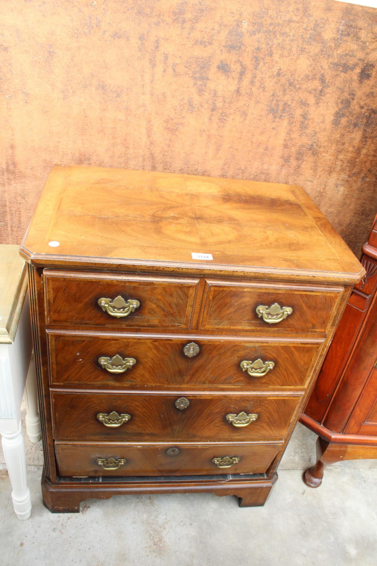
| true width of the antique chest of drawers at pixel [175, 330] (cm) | 69 |
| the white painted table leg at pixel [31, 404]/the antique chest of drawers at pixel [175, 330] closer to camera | antique chest of drawers |
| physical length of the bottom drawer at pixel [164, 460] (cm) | 56 |
